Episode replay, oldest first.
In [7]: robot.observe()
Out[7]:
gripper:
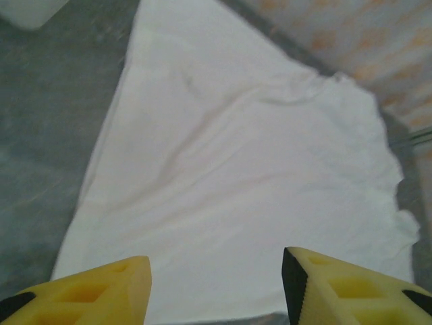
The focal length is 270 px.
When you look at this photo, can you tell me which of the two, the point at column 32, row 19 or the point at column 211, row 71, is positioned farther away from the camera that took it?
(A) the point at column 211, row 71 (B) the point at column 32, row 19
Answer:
A
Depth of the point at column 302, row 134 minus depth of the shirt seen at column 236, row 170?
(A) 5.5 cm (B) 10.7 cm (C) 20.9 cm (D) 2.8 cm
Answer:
B
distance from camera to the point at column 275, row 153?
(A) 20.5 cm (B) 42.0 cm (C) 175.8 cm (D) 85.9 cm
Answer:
B
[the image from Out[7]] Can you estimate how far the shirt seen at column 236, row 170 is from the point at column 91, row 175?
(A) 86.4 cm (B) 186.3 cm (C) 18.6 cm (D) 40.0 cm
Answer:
C
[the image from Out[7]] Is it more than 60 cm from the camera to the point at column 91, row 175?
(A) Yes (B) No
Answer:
B
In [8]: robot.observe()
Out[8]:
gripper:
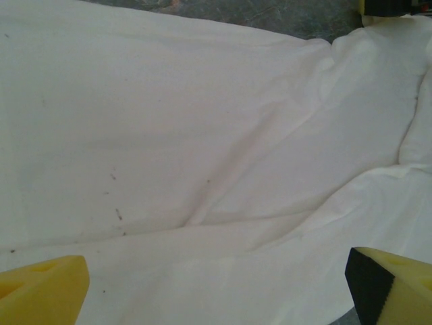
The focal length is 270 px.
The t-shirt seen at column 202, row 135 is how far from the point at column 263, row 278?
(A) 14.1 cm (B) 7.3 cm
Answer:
A
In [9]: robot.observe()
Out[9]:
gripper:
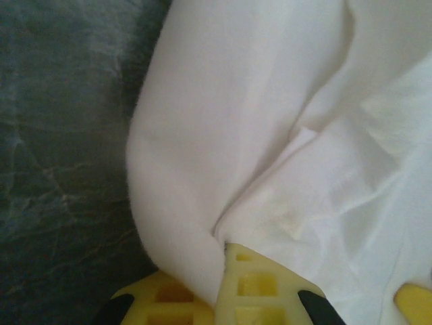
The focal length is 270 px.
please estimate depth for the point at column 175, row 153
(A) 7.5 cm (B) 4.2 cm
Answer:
A
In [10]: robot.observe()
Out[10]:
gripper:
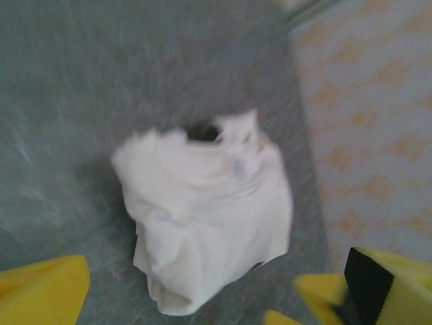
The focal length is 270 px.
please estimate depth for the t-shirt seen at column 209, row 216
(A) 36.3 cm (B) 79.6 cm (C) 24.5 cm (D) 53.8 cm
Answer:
C
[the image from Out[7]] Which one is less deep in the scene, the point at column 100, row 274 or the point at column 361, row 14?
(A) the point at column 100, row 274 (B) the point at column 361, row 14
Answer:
A
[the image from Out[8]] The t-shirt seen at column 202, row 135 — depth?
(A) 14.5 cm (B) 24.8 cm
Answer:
B
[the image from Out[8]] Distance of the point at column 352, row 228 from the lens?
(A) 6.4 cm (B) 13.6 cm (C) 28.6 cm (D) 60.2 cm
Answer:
C
